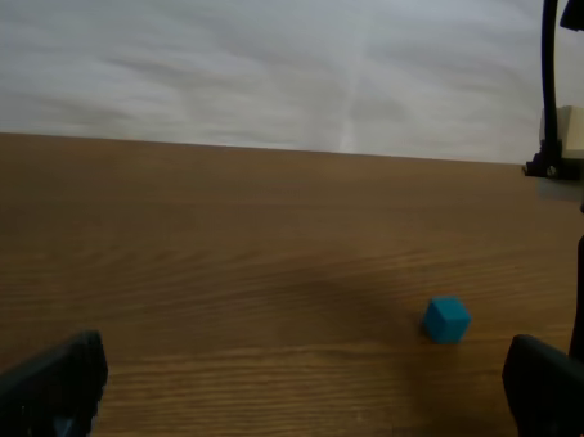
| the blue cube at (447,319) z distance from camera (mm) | 342 |
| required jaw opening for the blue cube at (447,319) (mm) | 37 |
